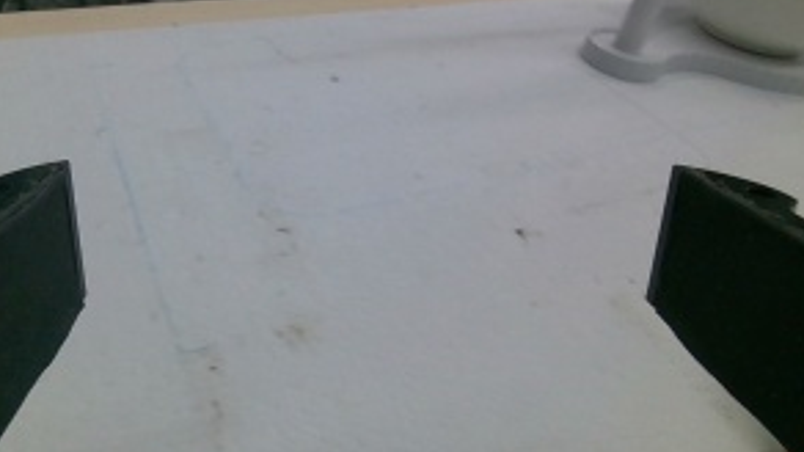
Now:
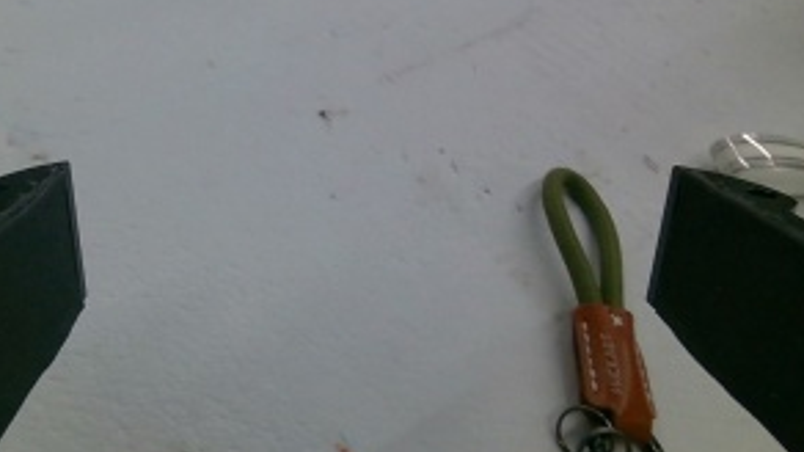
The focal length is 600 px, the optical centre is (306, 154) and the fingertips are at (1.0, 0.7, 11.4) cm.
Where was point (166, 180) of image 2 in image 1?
[389, 266]
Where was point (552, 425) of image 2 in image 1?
out of view
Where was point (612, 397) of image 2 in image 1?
out of view
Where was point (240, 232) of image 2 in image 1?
[454, 320]
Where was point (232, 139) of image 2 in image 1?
[442, 241]
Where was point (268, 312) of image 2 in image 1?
[482, 393]
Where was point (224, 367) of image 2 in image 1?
[446, 432]
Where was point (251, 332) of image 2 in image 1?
[468, 406]
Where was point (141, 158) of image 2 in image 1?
[367, 245]
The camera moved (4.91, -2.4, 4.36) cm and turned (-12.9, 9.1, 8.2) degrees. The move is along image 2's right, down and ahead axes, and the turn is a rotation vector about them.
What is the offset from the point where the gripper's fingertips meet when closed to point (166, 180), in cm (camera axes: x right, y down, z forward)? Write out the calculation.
Match in image 1: (389, 266)
Lens distortion: small
With the camera's turn undone = (389, 266) rotated by (12.9, -9.1, -8.2) degrees = (298, 123)
Parallax in x = 298 - 166 = 132 px
Pixels from centre = 298 - 306 = -8 px
Depth = (focal length * move right - pixels from centre * move ahead) / parallax = (600 * 4.91 - (-8) * 4.36) / 132 = (2946 - (-34.88)) / 132 = 2980.88 / 132 = 22.6 cm
Right of the camera = (x - centre x) * depth / focal length = (166 - 306) * 22.6 / 600 = -5.3 cm
Down from the camera = (y - centre y) * depth / focal length = (180 - 154) * 22.6 / 600 = 1.0 cm
Offset = (right, down, depth) - fingertips = (-5.3, 1.0, 22.6) - (1.0, 0.7, 11.4) = (-6.3, 0.3, 11.2) cm
Between the fingers? no
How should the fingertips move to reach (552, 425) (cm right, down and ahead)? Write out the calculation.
Match in image 1: out of view, so can't triangulate
Depth by eye ≈ 18.3 cm
Right of the camera ≈ 7.6 cm
Down from the camera ≈ 8.4 cm
Offset = (right, down, depth) - fingertips = (7.6, 8.4, 18.3) - (1.0, 0.7, 11.4) = (6.6, 7.7, 6.9) cm
Between the fingers? no
